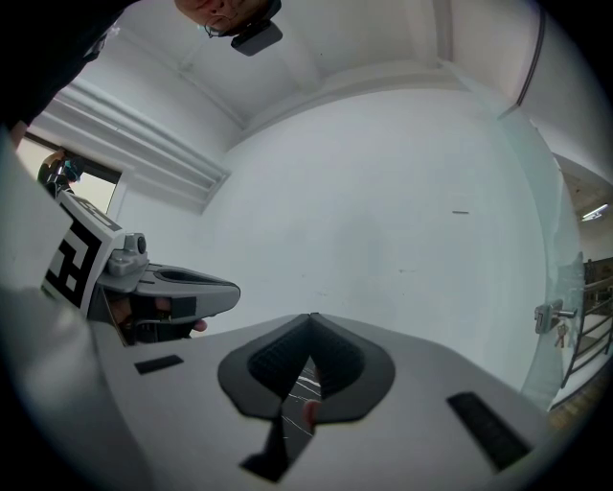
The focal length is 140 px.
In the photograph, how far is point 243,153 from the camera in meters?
1.352

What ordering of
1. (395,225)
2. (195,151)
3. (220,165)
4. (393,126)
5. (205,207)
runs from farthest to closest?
(205,207)
(220,165)
(195,151)
(393,126)
(395,225)

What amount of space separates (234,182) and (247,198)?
14.72 inches

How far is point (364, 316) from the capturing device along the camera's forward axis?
1.934ft

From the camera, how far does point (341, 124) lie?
2.777 feet

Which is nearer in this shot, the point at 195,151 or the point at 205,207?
the point at 195,151

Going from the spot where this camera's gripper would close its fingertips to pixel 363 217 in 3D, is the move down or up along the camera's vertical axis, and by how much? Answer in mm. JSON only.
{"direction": "up", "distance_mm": 181}

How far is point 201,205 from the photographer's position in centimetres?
154.1

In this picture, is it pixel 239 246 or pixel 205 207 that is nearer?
pixel 239 246

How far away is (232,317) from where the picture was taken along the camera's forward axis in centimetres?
96.3

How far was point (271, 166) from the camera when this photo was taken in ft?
3.515

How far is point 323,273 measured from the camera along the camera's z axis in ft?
2.366

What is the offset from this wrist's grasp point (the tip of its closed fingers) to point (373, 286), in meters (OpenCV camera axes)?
(0.296, 0.139, 0.496)

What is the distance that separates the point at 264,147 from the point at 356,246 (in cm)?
124.0

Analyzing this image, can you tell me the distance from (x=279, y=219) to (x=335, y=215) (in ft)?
1.231

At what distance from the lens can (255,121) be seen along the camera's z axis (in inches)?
66.87

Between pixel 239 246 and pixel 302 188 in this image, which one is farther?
pixel 239 246

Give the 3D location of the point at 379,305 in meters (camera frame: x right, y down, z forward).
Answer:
(0.314, 0.274, 0.572)

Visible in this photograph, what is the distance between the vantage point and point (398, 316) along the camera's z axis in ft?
1.714

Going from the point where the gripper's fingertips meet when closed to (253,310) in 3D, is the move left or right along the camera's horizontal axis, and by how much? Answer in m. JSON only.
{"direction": "left", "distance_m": 0.361}

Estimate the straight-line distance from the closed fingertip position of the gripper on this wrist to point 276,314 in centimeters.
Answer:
80.5

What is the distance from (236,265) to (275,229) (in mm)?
442

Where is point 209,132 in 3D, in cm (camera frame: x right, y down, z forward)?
(-131.3, -146.2, 141.2)

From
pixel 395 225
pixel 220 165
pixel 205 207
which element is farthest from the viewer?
pixel 205 207

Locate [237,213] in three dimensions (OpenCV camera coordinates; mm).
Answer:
(-612, -256, 1153)

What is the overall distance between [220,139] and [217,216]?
1223 millimetres

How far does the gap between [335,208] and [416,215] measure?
0.398 meters
